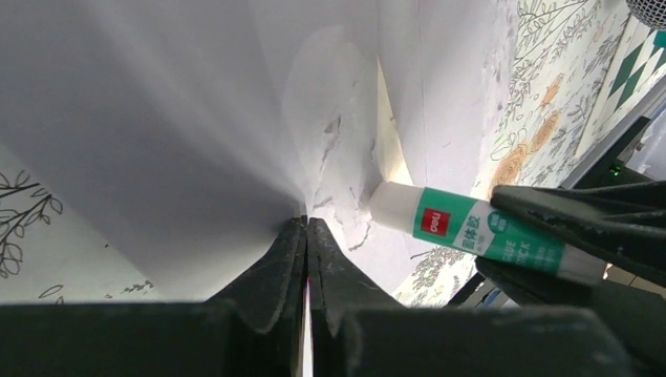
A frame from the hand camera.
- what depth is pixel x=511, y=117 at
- 241 mm
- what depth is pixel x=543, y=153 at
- 323 mm
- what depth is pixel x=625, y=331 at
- 130 mm
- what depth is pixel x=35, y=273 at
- 94 mm
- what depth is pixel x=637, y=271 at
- 118 mm
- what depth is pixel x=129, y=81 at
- 86 mm
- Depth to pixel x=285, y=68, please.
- 113 mm
